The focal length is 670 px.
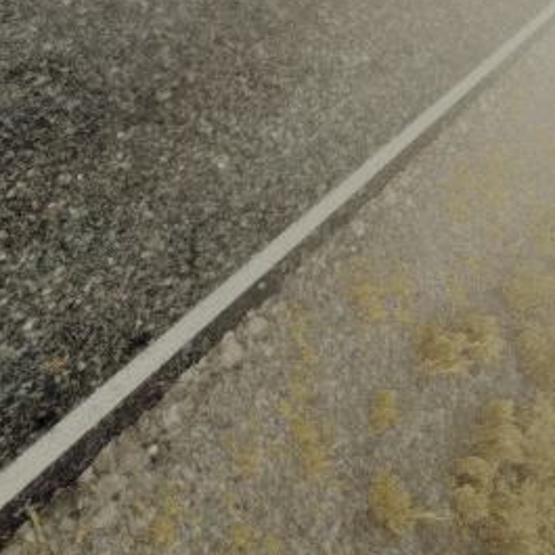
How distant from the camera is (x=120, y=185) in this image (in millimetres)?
5189

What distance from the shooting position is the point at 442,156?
838cm

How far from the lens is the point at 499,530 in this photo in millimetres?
6477

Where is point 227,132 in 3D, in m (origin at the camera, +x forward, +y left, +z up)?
(6.04, 0.46, 1.34)

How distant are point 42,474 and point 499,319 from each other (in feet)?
18.0

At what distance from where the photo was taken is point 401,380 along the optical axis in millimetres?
6638

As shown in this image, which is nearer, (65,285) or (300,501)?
(65,285)

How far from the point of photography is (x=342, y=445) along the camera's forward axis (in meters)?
5.95

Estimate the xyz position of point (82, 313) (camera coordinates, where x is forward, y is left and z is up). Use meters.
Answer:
(4.71, 1.37, -0.23)

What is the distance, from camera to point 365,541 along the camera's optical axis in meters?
5.77

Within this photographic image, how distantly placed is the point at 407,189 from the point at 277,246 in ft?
7.70

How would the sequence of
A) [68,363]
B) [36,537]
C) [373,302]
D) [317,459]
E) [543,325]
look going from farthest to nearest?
[543,325], [373,302], [317,459], [68,363], [36,537]

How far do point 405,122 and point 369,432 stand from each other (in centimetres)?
372

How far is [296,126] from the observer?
6645 millimetres

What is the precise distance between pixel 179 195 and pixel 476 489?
398cm

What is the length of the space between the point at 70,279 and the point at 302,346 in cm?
222

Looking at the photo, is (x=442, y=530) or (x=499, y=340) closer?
(x=442, y=530)

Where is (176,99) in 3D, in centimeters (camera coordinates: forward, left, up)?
(579, 89, 159)

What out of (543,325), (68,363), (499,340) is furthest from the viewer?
(543,325)

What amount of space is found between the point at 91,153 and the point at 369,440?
347 cm

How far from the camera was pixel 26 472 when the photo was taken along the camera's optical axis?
4.22 metres

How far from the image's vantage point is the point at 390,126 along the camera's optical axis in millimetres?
7658

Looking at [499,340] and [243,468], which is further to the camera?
[499,340]
